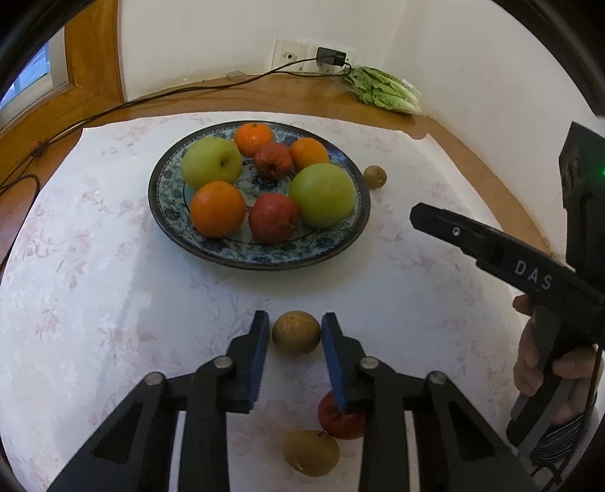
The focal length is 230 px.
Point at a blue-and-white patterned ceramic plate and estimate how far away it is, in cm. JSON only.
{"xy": [309, 246], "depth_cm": 15.1}
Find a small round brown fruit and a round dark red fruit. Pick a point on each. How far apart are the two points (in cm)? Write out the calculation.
Small round brown fruit: at (297, 332), depth ~ 10.9 cm
Round dark red fruit: at (341, 426), depth ~ 8.3 cm
Offset in the image plane ~ 4.4 cm
Depth offset = 10.9 - 8.3 = 2.6 cm
Total distance = sqrt(offset in the image plane**2 + depth offset**2) = sqrt(4.4**2 + 2.6**2) = 5.1 cm
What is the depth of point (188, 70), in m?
0.311
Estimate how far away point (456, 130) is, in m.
0.471
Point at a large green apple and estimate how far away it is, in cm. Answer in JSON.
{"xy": [213, 158], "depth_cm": 13.5}
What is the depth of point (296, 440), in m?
0.081
